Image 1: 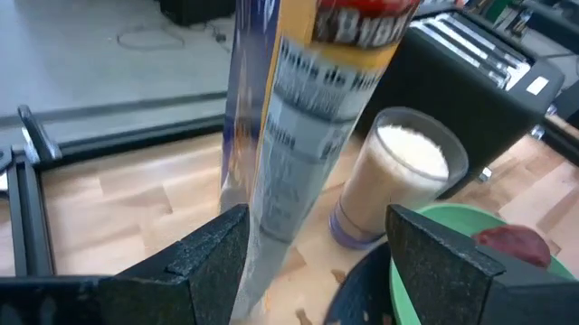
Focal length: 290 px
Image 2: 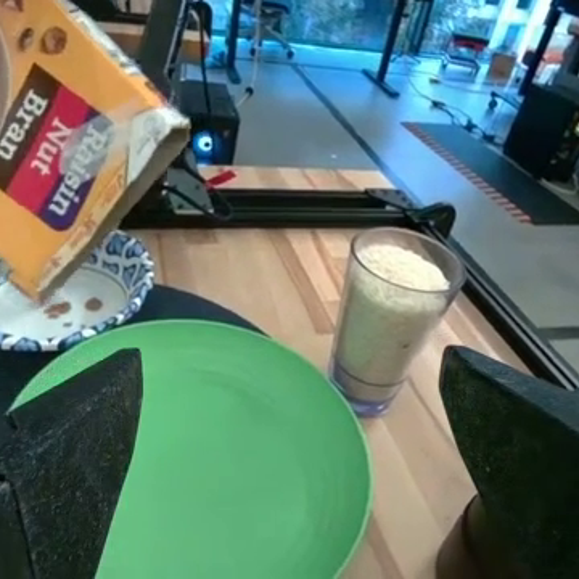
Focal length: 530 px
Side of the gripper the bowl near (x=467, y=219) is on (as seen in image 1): right
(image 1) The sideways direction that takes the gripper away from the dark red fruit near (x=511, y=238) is left.
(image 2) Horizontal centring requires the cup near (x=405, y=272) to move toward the left.
